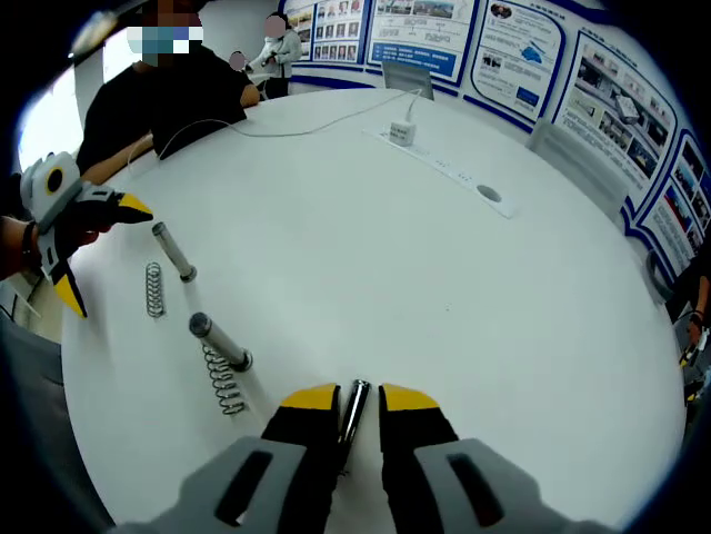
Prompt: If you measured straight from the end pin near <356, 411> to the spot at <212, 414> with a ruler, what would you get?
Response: 91 millimetres

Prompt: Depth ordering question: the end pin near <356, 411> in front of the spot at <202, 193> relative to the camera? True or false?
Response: true

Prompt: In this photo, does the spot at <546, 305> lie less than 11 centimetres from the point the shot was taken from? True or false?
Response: false

